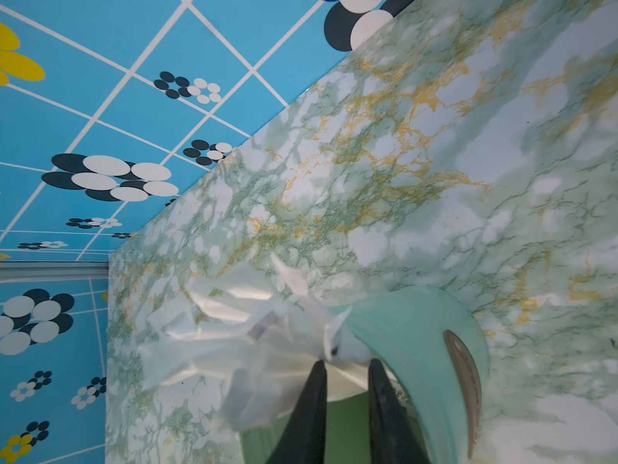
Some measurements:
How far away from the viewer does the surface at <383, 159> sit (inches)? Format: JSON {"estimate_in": 10.2}
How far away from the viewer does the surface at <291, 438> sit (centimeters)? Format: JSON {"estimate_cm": 6.3}
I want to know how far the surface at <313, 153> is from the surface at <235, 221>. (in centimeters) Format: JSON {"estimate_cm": 16.1}
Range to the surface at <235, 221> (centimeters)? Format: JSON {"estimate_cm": 40.7}
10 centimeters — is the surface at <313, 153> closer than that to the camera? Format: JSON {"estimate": false}
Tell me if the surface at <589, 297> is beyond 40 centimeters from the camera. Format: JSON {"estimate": false}
